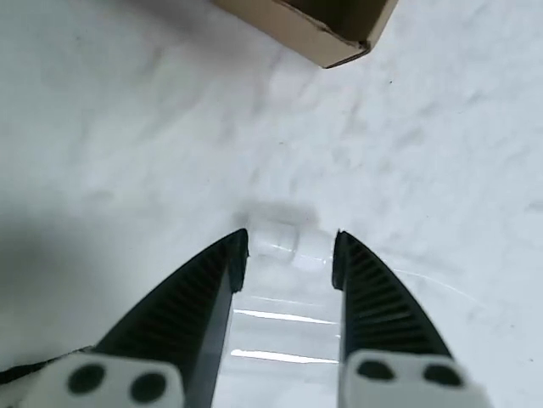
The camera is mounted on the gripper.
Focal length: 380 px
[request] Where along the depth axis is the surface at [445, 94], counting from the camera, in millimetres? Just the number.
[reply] 225
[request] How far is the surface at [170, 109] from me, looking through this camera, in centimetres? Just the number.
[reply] 19.7
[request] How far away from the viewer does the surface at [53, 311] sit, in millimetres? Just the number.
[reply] 196
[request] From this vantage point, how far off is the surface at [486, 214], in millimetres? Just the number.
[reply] 238
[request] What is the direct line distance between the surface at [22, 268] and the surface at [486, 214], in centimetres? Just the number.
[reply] 26.3
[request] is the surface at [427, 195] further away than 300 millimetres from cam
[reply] no
